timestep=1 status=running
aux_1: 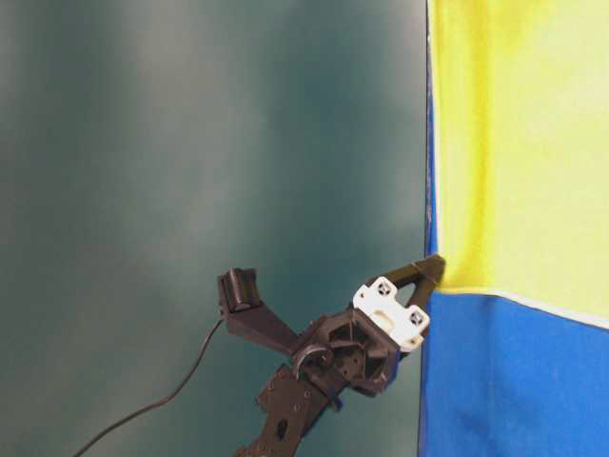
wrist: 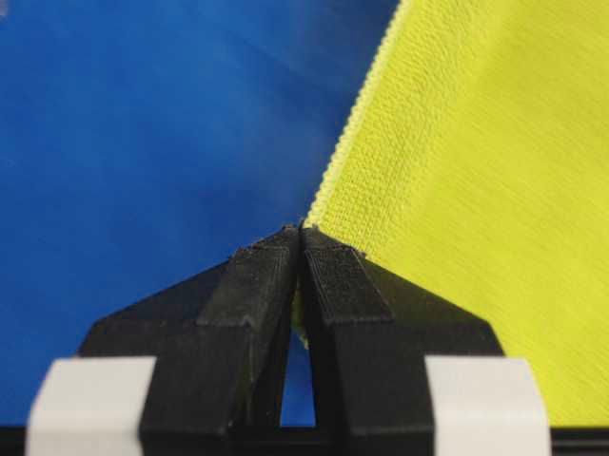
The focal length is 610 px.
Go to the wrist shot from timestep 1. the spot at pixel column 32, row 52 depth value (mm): 220
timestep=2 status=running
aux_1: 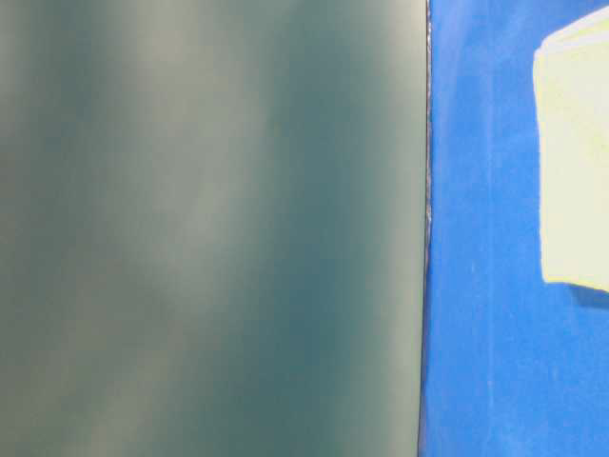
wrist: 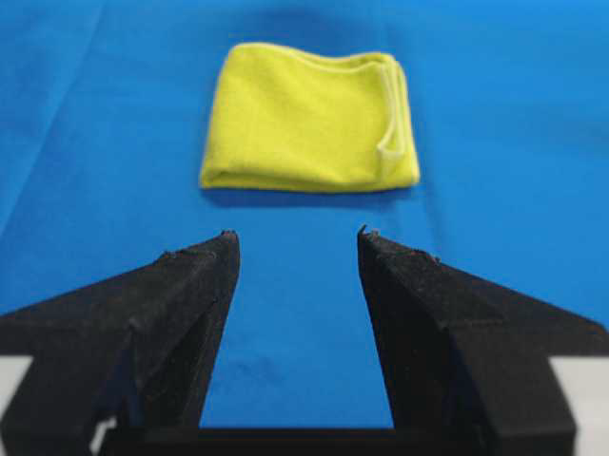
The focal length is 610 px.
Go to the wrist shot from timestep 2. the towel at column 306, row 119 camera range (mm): 442
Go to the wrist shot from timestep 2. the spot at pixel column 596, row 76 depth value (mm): 509
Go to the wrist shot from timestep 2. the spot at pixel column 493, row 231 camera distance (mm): 388
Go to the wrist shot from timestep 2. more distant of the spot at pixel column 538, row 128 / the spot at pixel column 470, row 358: spot at pixel column 538, row 128
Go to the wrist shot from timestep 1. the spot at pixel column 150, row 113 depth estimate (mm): 217
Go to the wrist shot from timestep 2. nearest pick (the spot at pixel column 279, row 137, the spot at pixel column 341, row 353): spot at pixel column 341, row 353
